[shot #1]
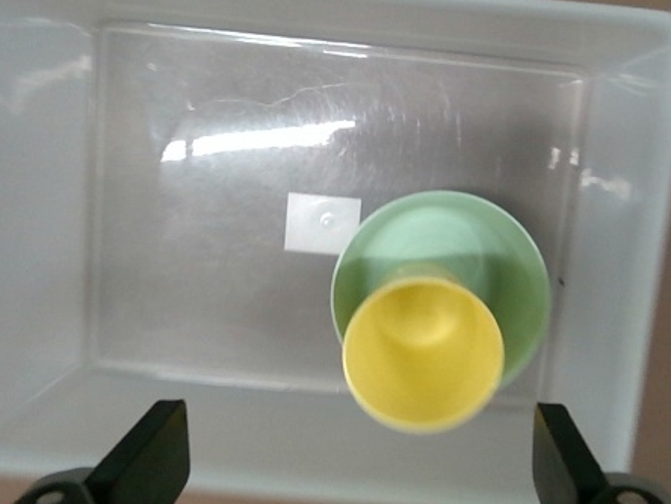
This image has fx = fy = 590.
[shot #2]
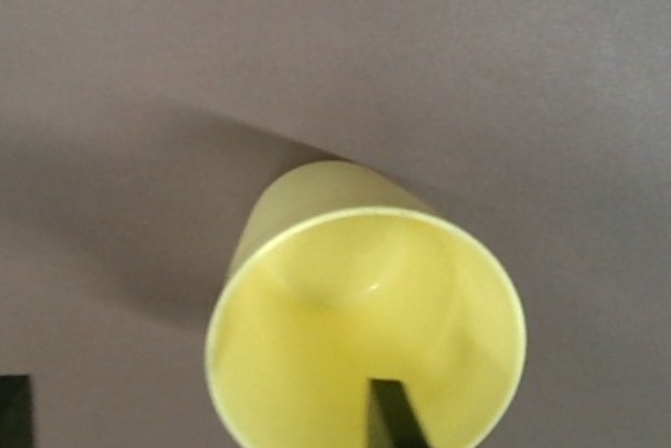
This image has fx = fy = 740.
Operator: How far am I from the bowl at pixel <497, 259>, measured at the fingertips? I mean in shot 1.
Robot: 21.2 cm
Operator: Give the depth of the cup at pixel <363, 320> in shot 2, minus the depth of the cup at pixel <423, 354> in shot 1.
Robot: -10.4 cm
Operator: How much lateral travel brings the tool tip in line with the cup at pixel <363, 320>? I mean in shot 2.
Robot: right by 5.0 cm
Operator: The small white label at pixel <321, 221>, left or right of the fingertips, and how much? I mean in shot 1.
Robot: left by 3.8 cm
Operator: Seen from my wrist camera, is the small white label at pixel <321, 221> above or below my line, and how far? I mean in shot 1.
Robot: up by 4.1 cm
